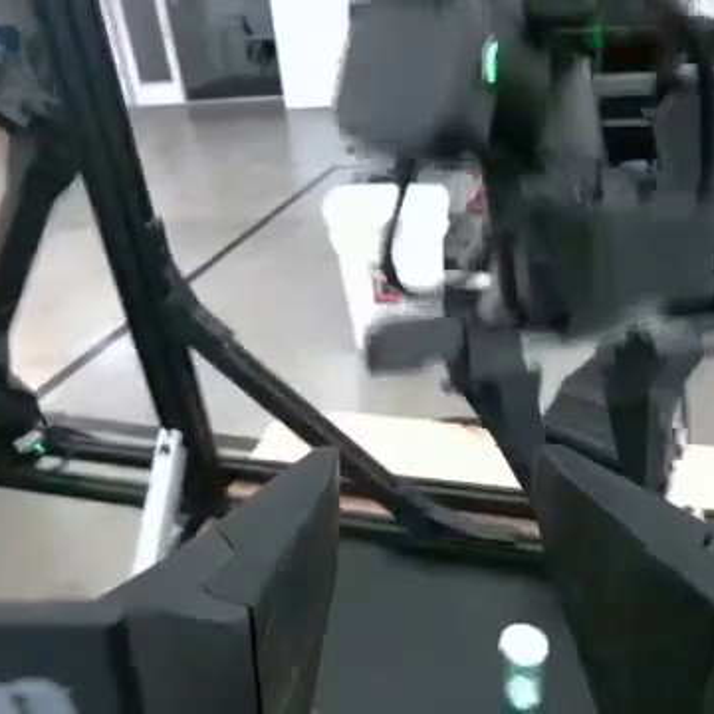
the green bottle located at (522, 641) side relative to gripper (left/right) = right
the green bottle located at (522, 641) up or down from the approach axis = down
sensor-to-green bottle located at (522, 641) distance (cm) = 40.4
